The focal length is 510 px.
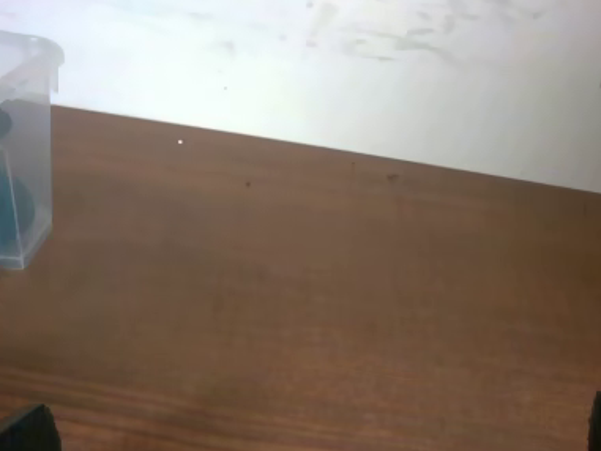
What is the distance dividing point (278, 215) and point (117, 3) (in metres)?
0.290

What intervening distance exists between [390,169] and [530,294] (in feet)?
0.741

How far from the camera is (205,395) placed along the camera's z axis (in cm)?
29.1

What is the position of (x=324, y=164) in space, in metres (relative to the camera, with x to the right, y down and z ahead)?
(0.027, -0.068, 0.581)

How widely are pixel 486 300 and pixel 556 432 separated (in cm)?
12.5

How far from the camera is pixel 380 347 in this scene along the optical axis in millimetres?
348

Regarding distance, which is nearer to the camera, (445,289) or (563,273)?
(445,289)

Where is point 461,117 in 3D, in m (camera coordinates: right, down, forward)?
(0.186, -0.124, 0.592)

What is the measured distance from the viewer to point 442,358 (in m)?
0.348

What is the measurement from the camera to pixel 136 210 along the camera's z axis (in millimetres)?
440

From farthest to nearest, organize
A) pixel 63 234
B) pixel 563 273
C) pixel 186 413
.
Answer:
1. pixel 563 273
2. pixel 63 234
3. pixel 186 413

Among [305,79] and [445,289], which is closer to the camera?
[445,289]

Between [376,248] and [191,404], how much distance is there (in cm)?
22.6

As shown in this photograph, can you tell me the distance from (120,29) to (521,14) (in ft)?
1.382

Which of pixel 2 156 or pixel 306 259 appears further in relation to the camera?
pixel 306 259

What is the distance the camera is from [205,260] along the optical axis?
15.62 inches

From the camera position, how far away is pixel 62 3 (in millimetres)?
544

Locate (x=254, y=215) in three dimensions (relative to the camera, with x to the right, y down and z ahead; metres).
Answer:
(-0.041, -0.009, 0.465)

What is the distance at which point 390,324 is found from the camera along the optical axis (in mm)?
370

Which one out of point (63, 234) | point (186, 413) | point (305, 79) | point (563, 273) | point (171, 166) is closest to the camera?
point (186, 413)

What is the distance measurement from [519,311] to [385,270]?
11.2 cm

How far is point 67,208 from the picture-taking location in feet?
1.395

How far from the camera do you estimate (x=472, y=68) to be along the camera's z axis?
56.2 centimetres
